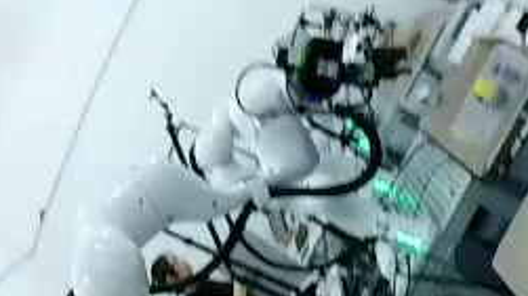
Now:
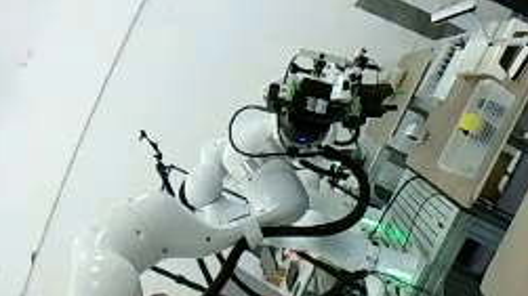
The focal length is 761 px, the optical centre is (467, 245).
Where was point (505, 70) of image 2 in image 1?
[522, 35]
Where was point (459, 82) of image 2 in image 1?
[474, 46]
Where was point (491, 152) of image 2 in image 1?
[506, 119]
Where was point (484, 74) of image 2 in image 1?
[500, 39]
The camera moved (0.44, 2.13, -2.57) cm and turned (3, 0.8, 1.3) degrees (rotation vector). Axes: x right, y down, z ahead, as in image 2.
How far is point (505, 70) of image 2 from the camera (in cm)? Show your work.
In image 1: (522, 35)
Lens distortion: too large to triangulate
Depth: about 220.9 cm
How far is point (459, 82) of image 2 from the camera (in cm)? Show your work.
In image 1: (474, 46)
Lens distortion: small
Corrected for the turn = (474, 46) rotated by (-3, -0.8, -1.3) degrees = (459, 88)
Shift in y = 88 - 82 = 6 px, too small to triangulate
Depth: about 235.4 cm
